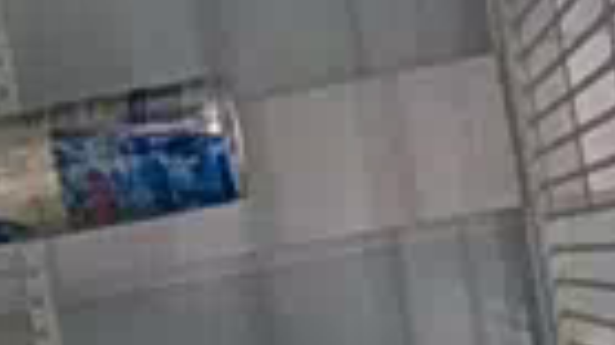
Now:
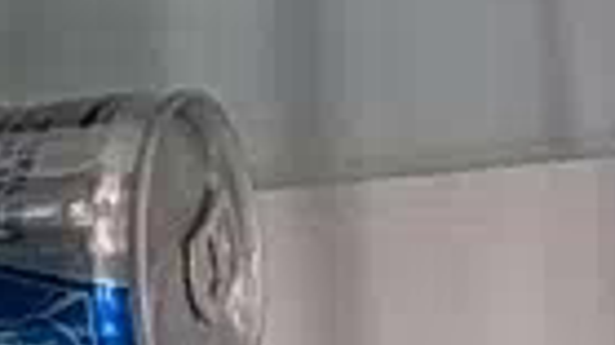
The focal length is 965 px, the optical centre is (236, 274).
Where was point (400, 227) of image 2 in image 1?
[283, 120]
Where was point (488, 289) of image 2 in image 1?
[332, 147]
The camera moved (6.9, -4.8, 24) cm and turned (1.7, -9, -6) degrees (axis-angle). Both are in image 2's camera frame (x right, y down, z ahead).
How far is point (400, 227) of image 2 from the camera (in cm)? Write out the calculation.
Same point in image 1: (283, 120)
Lens distortion: small
With the camera's turn undone = (283, 120) rotated by (-1.7, 9, 6) degrees = (451, 160)
Parallax in y = 160 - 227 = -67 px
Pixels from centre = 160 - 274 = -114 px
Depth = (focal length * move down - pixels from centre * move ahead) / parallax = (965 * (-4.8) - (-114) * 24) / (-67) = (-4632 - (-2736)) / (-67) = -1896 / (-67) = 28.3 cm
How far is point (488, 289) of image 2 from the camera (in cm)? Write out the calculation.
Same point in image 1: (332, 147)
Lens distortion: small
With the camera's turn undone = (332, 147) rotated by (-1.7, 9, 6) degrees = (500, 192)
Parallax in y = 192 - 289 = -97 px
Pixels from centre = 192 - 274 = -82 px
Depth = (focal length * move down - pixels from centre * move ahead) / parallax = (965 * (-4.8) - (-82) * 24) / (-97) = (-4632 - (-1968)) / (-97) = -2664 / (-97) = 27.5 cm
